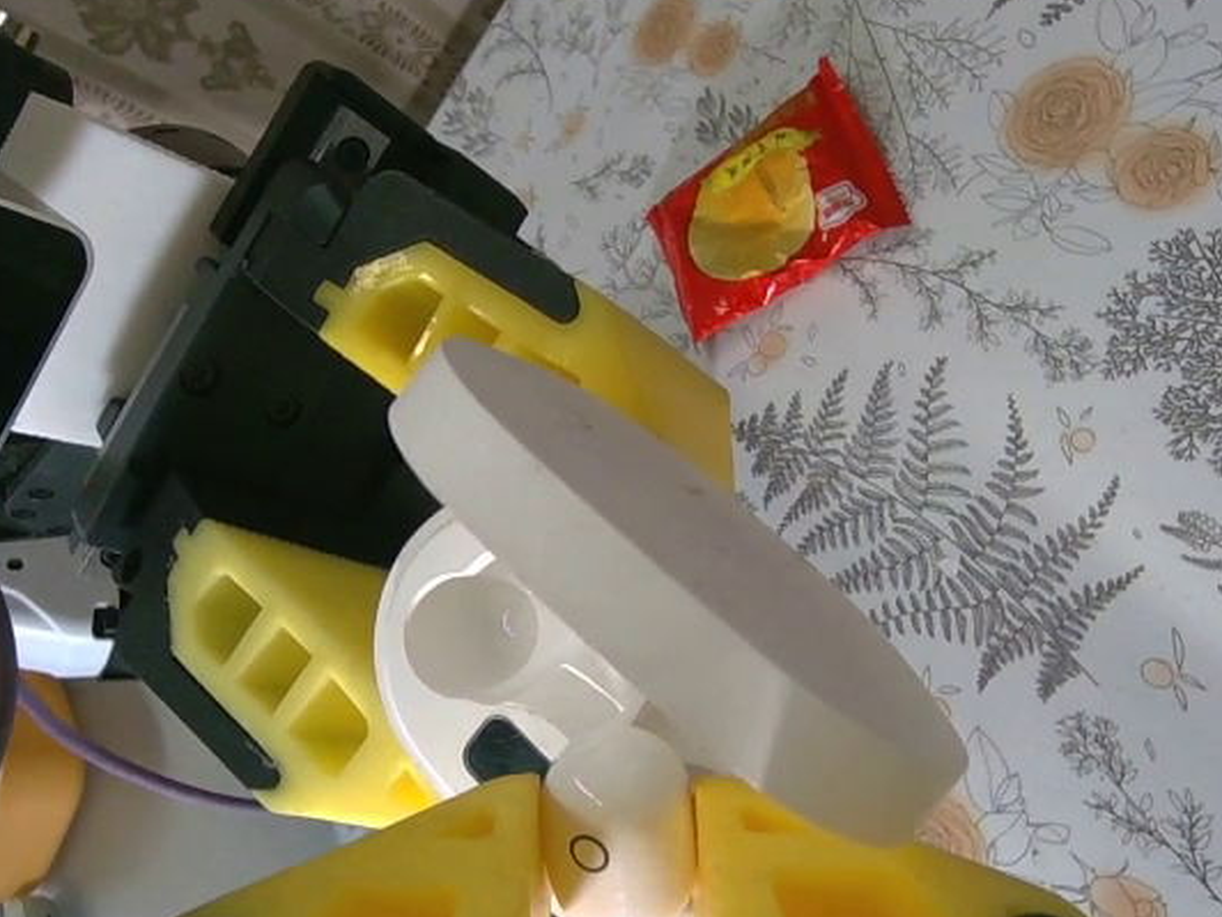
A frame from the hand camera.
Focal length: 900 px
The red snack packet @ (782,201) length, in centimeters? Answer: 9.7 cm
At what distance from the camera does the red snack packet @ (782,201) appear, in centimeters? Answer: 35.9 cm
